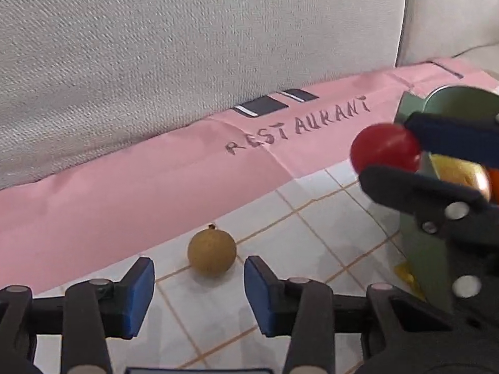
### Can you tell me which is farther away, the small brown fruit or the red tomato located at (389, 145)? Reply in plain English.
I'd go with the small brown fruit.

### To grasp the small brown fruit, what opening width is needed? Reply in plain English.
Probably around 2.5 centimetres.

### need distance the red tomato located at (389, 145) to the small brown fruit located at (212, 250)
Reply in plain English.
Approximately 9.9 centimetres.

